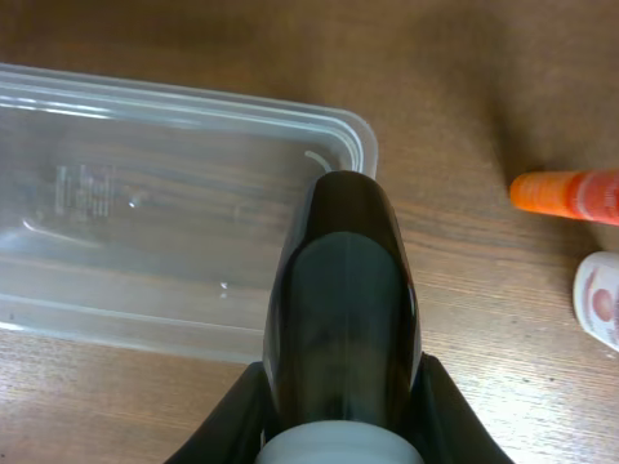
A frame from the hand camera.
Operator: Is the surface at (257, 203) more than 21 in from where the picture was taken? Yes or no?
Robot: no
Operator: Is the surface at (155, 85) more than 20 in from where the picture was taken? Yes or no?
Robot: no
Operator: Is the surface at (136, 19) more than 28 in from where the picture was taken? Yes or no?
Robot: no
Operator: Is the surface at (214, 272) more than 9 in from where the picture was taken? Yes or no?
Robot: yes
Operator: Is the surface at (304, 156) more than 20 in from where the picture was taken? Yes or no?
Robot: no
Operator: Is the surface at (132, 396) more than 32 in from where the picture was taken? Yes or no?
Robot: no
